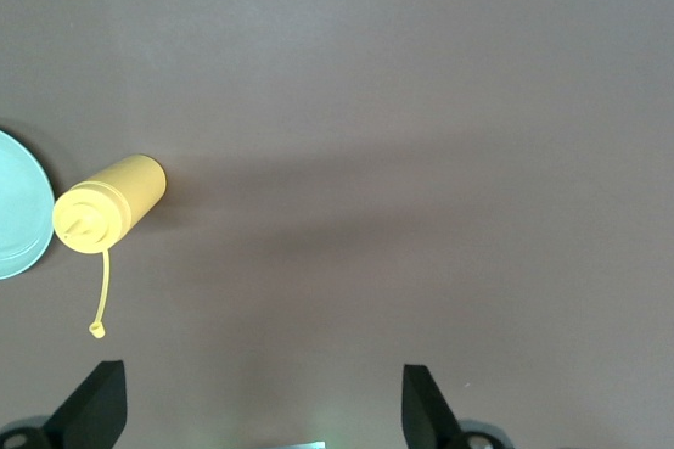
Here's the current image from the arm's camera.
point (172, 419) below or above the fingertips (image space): below
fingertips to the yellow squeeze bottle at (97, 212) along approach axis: 0.25 m
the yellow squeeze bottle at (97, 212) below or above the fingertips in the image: above
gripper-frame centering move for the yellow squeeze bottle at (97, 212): left by 0.16 m, up by 0.02 m
